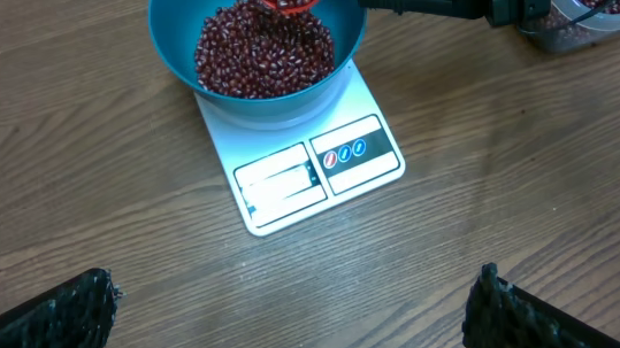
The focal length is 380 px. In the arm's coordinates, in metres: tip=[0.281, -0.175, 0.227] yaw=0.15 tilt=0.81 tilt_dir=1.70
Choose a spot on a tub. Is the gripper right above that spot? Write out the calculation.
Tub: pixel (606, 4)
Where the gripper would land: (286, 296)
Gap right in the picture ≈ 0.297 m
Gap up in the picture ≈ 0.264 m
Picture right, in the arm's axes = (cos(yaw), sin(yaw)) = (cos(0.15), sin(0.15)) = (0.989, 0.149)
Picture up, in the arm's axes = (-sin(yaw), cos(yaw)) = (-0.149, 0.989)
Move = gap right × picture right + gap up × picture up = 0.297 × (0.989, 0.149) + 0.264 × (-0.149, 0.989) = (0.254, 0.305) m
New position = tip + move = (0.281, -0.175) + (0.254, 0.305) = (0.535, 0.130) m
Length of the move = √(0.254² + 0.305²) = 0.397 m
Lined up (within 0.02 m)? 0.397 ≥ 0.02, so no
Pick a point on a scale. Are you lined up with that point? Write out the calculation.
Scale: pixel (307, 176)
Where the gripper would land: (286, 296)
Gap right in the picture ≈ 0.016 m
Gap up in the picture ≈ 0.099 m
Picture right, in the arm's axes = (cos(yaw), sin(yaw)) = (cos(0.15), sin(0.15)) = (0.989, 0.149)
Picture up, in the arm's axes = (-sin(yaw), cos(yaw)) = (-0.149, 0.989)
Move = gap right × picture right + gap up × picture up = 0.016 × (0.989, 0.149) + 0.099 × (-0.149, 0.989) = (0.001, 0.100) m
New position = tip + move = (0.281, -0.175) + (0.001, 0.100) = (0.282, -0.075) m
Length of the move = √(0.001² + 0.100²) = 0.100 m
Lined up (within 0.02 m)? 0.100 ≥ 0.02, so no
